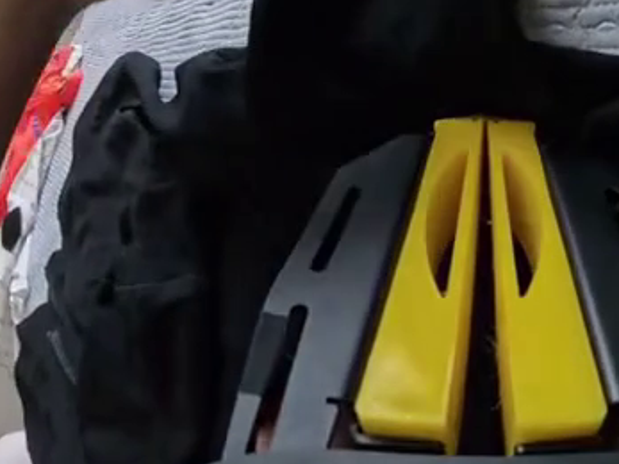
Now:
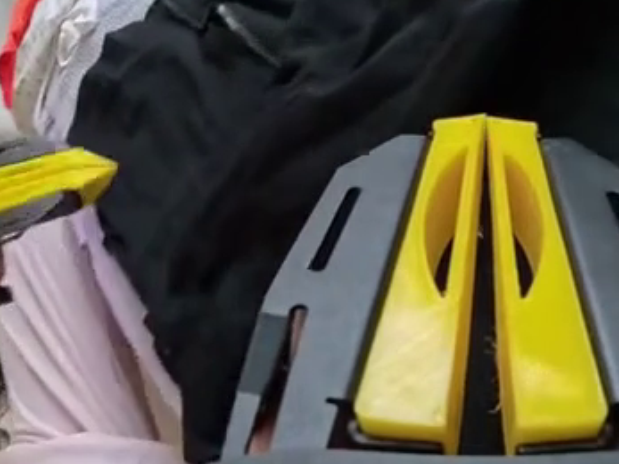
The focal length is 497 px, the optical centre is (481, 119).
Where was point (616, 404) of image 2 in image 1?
on the gripper
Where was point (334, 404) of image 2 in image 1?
on the gripper
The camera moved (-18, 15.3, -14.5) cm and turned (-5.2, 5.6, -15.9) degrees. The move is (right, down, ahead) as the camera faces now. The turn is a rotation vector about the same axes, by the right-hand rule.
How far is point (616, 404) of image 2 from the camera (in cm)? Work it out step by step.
In image 1: it moves with the camera, so can't triangulate
Depth by eye ≈ 6.0 cm
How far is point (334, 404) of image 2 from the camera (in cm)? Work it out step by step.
In image 1: it moves with the camera, so can't triangulate
Depth by eye ≈ 5.9 cm
